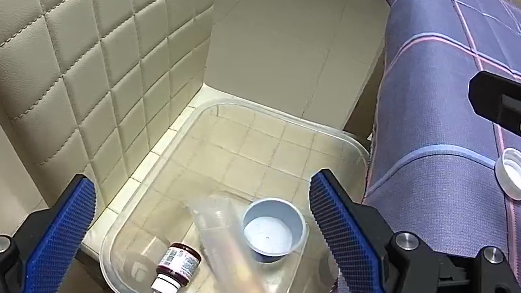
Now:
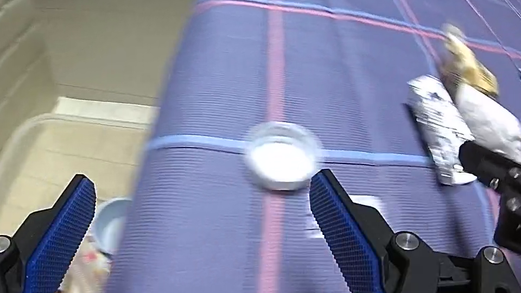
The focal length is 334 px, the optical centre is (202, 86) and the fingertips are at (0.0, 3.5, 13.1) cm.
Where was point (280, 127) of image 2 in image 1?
[511, 152]
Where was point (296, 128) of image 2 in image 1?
[519, 155]
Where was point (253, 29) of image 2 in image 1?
[469, 70]
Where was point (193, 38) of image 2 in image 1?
[427, 65]
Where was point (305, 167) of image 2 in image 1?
out of view
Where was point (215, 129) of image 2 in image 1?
[469, 145]
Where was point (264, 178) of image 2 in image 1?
[512, 187]
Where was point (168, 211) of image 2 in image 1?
[456, 204]
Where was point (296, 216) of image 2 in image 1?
out of view
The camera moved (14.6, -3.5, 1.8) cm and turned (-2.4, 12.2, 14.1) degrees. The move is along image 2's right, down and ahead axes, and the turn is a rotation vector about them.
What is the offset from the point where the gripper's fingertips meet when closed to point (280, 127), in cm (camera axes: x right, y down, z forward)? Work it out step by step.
Same point in image 1: (511, 152)
Lens distortion: too large to triangulate
Depth ~ 18.8 cm
Right of the camera = (x - centre x) * depth / focal length = (280 - 202) * 18.8 / 334 = 4.4 cm
Down from the camera = (y - centre y) * depth / focal length = (127 - 86) * 18.8 / 334 = 2.3 cm
From the fingertips = (right, down, depth) - fingertips = (4.4, 2.3, 18.8) - (0.0, 3.5, 13.1) = (4.4, -1.2, 5.7) cm
Is that point where the fingertips would close? no
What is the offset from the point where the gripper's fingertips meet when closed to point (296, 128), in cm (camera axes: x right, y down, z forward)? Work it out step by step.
Same point in image 1: (519, 155)
Lens distortion: too large to triangulate
Depth ~ 18.6 cm
Right of the camera ~ 5.4 cm
Down from the camera ~ 2.4 cm
From the fingertips = (right, down, depth) - fingertips = (5.4, 2.4, 18.6) - (0.0, 3.5, 13.1) = (5.4, -1.1, 5.5) cm
Is that point where the fingertips would close? no
